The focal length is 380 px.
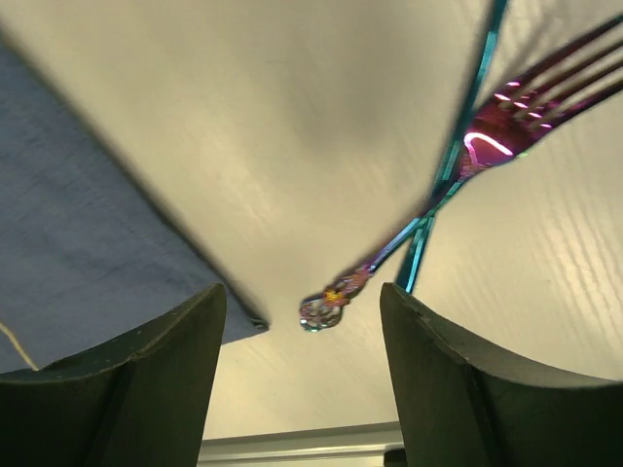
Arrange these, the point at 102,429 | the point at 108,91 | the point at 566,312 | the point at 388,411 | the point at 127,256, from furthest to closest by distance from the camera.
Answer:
1. the point at 388,411
2. the point at 127,256
3. the point at 566,312
4. the point at 108,91
5. the point at 102,429

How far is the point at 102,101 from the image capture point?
0.167m

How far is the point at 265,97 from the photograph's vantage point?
0.154 meters

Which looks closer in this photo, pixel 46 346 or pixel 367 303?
pixel 367 303

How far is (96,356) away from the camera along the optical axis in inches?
3.05

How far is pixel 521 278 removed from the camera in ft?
0.614

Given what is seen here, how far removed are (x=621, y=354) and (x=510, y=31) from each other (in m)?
0.188

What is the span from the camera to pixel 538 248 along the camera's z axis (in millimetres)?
175

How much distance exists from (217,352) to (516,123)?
0.138m

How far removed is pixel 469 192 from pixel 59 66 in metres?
0.183

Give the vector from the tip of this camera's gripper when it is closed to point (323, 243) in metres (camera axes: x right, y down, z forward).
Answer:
(0.010, -0.017, 0.047)

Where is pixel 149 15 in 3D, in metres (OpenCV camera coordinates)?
(-0.061, -0.083, 0.141)

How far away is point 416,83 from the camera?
14.0 centimetres

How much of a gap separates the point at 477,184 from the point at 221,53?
116 millimetres

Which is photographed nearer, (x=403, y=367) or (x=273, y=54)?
(x=403, y=367)

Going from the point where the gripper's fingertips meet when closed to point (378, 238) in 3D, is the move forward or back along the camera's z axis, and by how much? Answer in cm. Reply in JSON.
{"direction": "forward", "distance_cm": 3.8}

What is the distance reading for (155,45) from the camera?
14.8 centimetres

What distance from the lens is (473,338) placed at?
0.092 meters

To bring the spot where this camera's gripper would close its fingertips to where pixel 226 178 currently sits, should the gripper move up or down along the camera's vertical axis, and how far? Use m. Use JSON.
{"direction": "up", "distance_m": 0.048}

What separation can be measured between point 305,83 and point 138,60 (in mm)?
69

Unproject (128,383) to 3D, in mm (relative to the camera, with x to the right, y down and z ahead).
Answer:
(-33, 26, 68)

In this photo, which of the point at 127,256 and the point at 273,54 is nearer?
the point at 273,54

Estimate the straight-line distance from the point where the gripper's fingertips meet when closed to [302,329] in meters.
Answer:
0.101

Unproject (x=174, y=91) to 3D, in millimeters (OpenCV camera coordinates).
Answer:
(-57, -61, 159)

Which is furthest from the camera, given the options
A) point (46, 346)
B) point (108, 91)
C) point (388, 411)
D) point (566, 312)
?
point (46, 346)

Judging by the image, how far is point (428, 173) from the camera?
0.530 feet

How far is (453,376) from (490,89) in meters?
0.107
